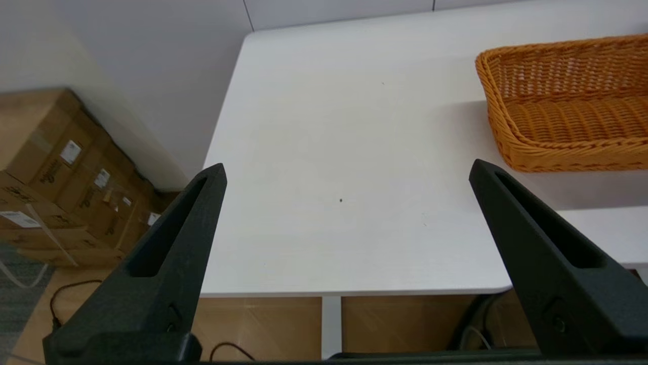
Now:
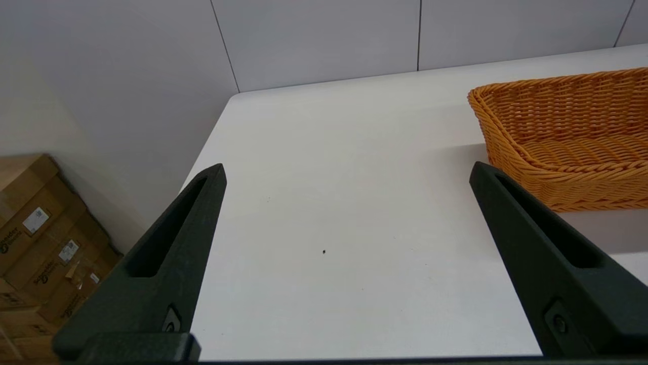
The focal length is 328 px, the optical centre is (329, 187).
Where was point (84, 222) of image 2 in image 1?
[111, 151]
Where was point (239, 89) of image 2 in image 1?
[253, 27]
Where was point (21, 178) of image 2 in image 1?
[51, 113]
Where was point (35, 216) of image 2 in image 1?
[69, 148]
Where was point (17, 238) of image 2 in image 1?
[59, 168]
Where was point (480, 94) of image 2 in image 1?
[487, 59]
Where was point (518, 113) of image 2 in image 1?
[521, 76]
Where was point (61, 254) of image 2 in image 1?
[96, 181]
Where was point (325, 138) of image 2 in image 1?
[340, 89]
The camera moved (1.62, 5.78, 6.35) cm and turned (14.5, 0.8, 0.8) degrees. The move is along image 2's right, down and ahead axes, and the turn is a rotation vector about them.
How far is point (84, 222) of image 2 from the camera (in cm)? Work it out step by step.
Same point in image 1: (111, 151)
Lens distortion: small
Corrected for the turn = (111, 151) rotated by (-14.5, -0.8, -0.8) degrees = (103, 238)
Disparity in x = 103 - 84 = 19 px
Pixels from centre = 103 - 329 = -226 px
Depth = (focal length * move right - pixels from centre * move ahead) / disparity = (328 * 1.62 - (-226) * 6.35) / 19 = (531.36 - (-1435.1)) / 19 = 1966.46 / 19 = 103.5 cm
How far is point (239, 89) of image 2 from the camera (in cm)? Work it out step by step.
Same point in image 1: (253, 27)
Lens distortion: small
Corrected for the turn = (253, 27) rotated by (-14.5, -0.8, -0.8) degrees = (253, 121)
Disparity in y = 121 - 89 = 32 px
Pixels from centre = 121 - 187 = -66 px
Depth = (focal length * move down - pixels from centre * move ahead) / disparity = (328 * 5.78 - (-66) * 6.35) / 32 = (1895.84 - (-419.1)) / 32 = 2314.94 / 32 = 72.3 cm
